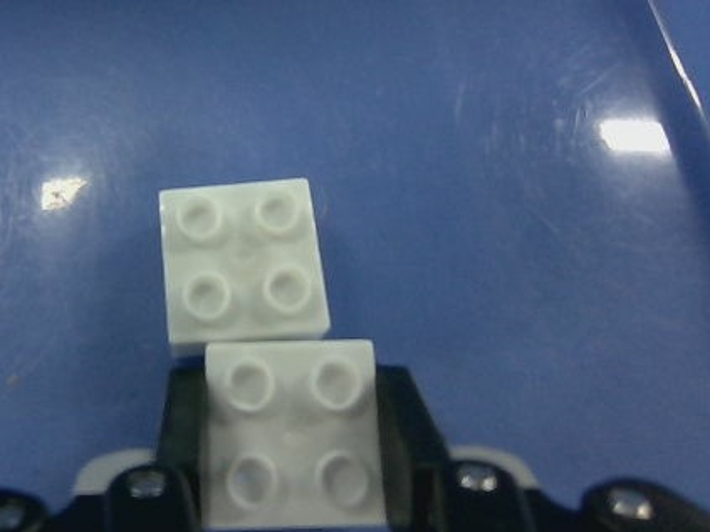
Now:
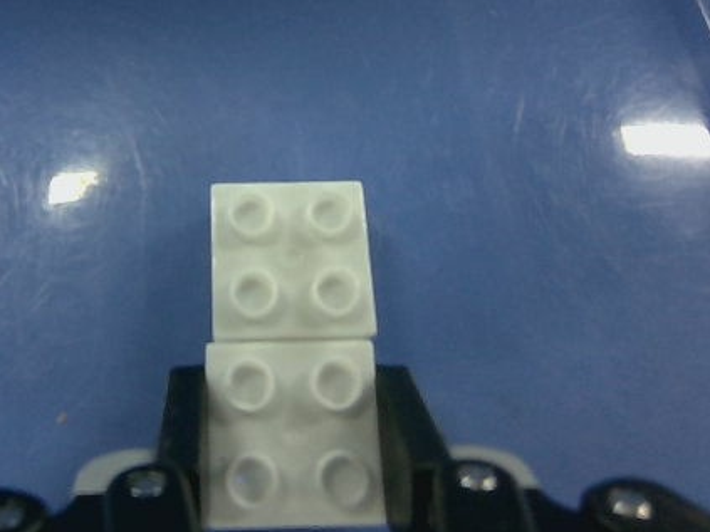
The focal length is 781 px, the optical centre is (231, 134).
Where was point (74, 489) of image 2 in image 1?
on the gripper
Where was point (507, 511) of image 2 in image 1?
on the gripper
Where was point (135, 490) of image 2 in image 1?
on the gripper
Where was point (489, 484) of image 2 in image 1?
on the gripper
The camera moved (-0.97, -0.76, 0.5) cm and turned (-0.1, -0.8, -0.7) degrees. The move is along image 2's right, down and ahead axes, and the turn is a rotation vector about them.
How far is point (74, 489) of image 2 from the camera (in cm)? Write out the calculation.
Same point in image 1: it moves with the camera, so can't triangulate
Depth by eye ≈ 15.4 cm
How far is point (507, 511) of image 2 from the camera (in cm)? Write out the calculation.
Same point in image 1: it moves with the camera, so can't triangulate
Depth by eye ≈ 10.5 cm
